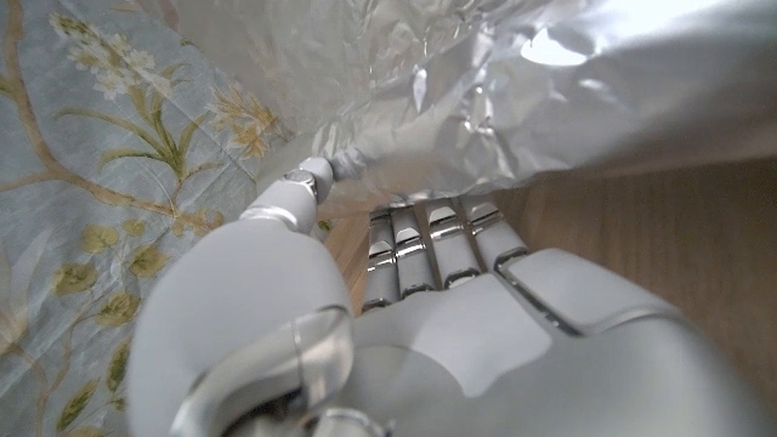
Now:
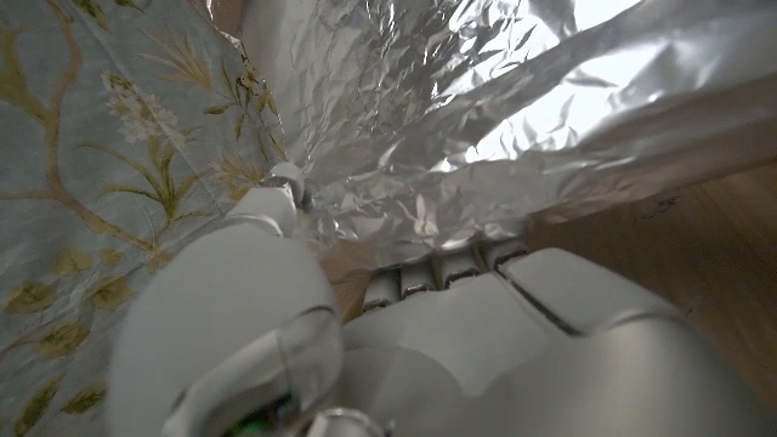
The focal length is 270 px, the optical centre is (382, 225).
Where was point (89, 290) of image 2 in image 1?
[125, 262]
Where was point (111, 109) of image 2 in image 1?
[76, 63]
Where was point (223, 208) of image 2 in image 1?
[234, 155]
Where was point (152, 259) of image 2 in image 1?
[175, 222]
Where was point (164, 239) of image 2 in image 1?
[181, 200]
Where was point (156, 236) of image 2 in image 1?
[172, 197]
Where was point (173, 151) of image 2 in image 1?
[160, 100]
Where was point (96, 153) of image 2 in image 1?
[80, 120]
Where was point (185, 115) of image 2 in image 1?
[161, 53]
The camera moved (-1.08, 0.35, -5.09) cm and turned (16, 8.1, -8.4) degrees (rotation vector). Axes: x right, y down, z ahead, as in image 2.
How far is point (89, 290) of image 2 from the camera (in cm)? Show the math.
Same point in image 1: (125, 262)
Lens distortion: small
Without the rotation = (125, 262) rotated by (-16, -8.1, 8.4) degrees = (8, 305)
Parallax in x = 8 - 89 = -81 px
Pixels from centre = 8 - 382 = -374 px
Depth = (focal length × move right - pixels from centre × move ahead) / parallax = (270 × (-1.08) - (-374) × (-5.09)) / (-81) = (-291.6 - 1903.66) / (-81) = -2195.26 / (-81) = 27.1 cm
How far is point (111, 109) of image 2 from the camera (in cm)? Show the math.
Same point in image 1: (76, 63)
Lens distortion: small, but non-square pixels can throw off triangulation
Depth ≈ 32.7 cm
